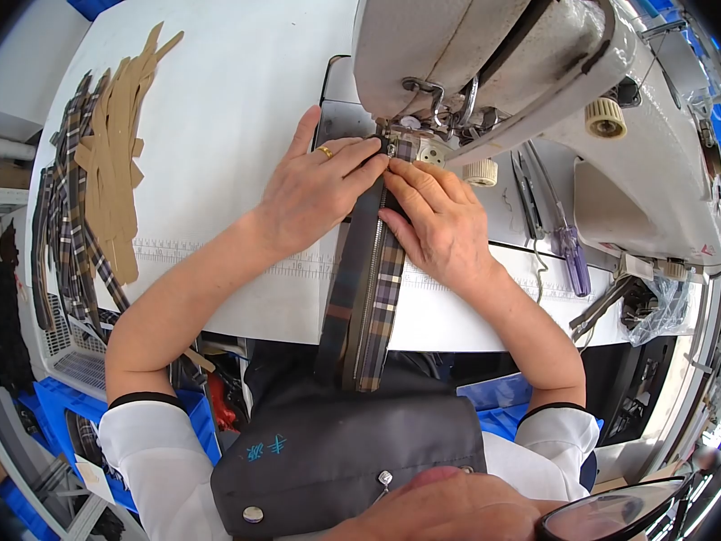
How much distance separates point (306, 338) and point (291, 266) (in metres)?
0.071

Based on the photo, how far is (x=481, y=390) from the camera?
60.3 centimetres

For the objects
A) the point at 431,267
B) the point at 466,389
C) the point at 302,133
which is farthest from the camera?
the point at 466,389

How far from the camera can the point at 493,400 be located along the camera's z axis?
1.986ft

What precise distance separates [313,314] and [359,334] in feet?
0.160

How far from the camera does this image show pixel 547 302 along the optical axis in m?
0.295

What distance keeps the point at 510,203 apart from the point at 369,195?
16.3 centimetres

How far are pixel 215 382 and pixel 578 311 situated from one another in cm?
100.7

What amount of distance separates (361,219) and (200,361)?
499 mm

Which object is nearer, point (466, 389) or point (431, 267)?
point (431, 267)

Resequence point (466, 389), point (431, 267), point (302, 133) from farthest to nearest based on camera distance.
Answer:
point (466, 389) → point (431, 267) → point (302, 133)

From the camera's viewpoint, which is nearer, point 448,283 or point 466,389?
point 448,283

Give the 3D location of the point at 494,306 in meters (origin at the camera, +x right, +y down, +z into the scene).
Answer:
(0.127, 0.034, 0.241)

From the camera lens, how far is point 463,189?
0.747 ft

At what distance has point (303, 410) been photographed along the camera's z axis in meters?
0.231

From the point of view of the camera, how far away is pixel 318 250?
0.253 m

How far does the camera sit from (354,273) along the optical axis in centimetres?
24.6

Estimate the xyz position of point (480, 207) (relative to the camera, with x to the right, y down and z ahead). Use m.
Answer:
(0.107, -0.057, 0.228)

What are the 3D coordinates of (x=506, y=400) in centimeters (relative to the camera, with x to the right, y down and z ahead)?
(39.2, 34.7, 60.8)

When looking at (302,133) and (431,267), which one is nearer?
(302,133)

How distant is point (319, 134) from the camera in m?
0.240

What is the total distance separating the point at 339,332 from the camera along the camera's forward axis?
0.260 meters

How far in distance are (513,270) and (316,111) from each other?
26.0 cm
